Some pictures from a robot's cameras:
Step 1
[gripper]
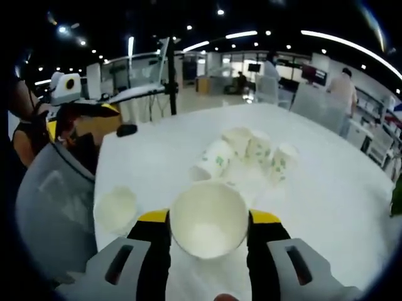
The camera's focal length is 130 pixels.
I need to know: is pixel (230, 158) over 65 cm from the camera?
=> no
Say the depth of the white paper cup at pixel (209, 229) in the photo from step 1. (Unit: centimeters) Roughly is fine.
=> 9
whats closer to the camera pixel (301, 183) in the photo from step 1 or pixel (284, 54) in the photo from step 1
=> pixel (301, 183) in the photo from step 1
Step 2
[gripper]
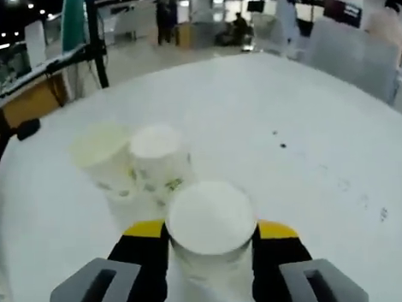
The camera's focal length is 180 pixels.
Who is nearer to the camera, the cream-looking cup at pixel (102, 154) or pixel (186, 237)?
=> pixel (186, 237)
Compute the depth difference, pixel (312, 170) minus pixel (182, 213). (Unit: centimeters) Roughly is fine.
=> 13
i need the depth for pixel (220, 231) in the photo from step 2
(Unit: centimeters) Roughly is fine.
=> 9
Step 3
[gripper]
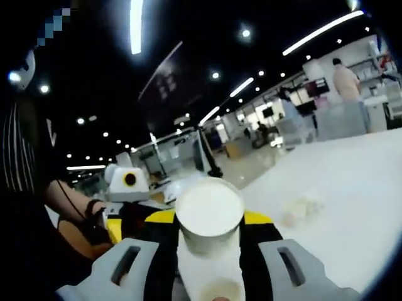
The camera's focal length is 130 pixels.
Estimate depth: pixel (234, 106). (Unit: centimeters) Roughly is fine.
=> 589
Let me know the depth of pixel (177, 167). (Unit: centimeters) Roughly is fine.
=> 676
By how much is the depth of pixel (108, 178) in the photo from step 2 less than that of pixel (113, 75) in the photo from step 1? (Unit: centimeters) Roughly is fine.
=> 386
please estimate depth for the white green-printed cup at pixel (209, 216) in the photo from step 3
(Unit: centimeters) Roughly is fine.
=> 9
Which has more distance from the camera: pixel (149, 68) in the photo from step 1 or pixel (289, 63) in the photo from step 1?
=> pixel (149, 68) in the photo from step 1
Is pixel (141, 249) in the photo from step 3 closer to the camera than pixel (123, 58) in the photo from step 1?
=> yes
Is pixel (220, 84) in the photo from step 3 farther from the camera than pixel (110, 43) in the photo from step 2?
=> no
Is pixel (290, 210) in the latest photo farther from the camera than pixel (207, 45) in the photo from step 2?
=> no
